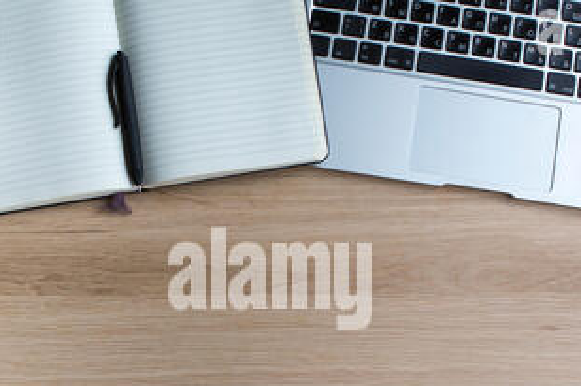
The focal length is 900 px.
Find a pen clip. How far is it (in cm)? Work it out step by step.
Position in the image: (114, 89)
Edge pixels: (114, 55), (116, 127)
Apparent span = sqrt((116 - 114)^2 + (127 - 55)^2) = 72 px
Real span ≈ 5.1 cm
Depth = focal length * real span / apparent span = 900 * 5.1 / 72 = 63.8 cm
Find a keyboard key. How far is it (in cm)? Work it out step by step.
Position in the image: (481, 70)
Edge pixels: (419, 61), (542, 81)
Apparent span = sqrt((542 - 419)^2 + (81 - 61)^2) = 125 px
Real span ≈ 9.5 cm
Depth = focal length * real span / apparent span = 900 * 9.5 / 125 = 68.4 cm
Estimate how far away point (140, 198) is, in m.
0.682
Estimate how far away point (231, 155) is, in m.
0.650
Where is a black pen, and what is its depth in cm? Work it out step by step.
Position in the image: (127, 115)
Edge pixels: (116, 55), (138, 187)
Apparent span = sqrt((138 - 116)^2 + (187 - 55)^2) = 134 px
Real span ≈ 9.5 cm
Depth = focal length * real span / apparent span = 900 * 9.5 / 134 = 63.8 cm
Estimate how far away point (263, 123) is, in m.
0.653
